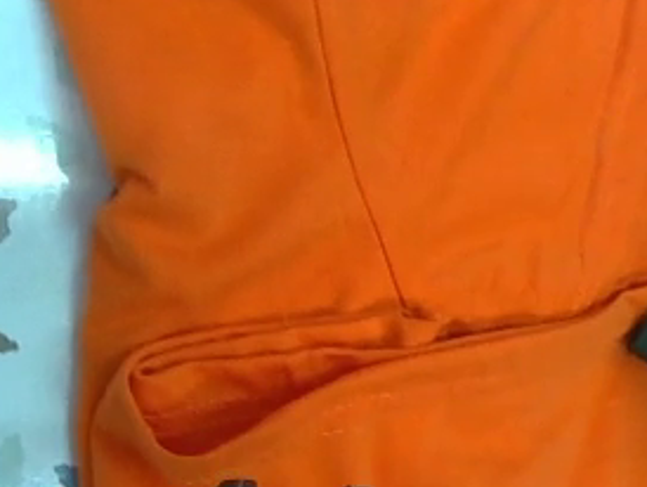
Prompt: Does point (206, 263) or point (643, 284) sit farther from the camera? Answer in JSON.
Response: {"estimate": "point (643, 284)"}

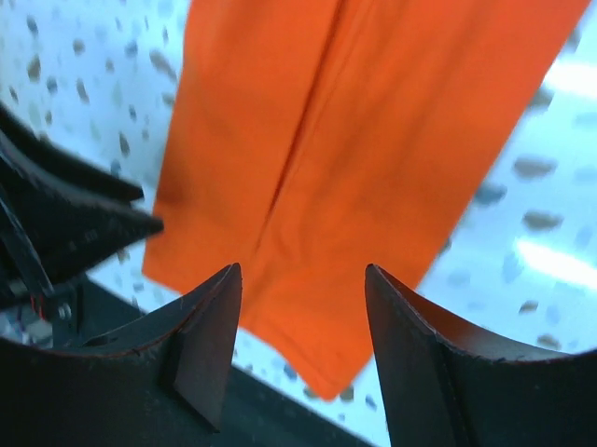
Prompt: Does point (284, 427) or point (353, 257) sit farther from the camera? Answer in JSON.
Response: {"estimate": "point (284, 427)"}

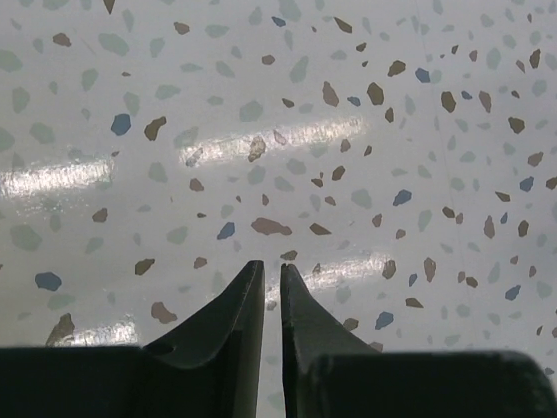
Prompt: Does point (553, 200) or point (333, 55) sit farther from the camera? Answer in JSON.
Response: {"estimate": "point (553, 200)"}

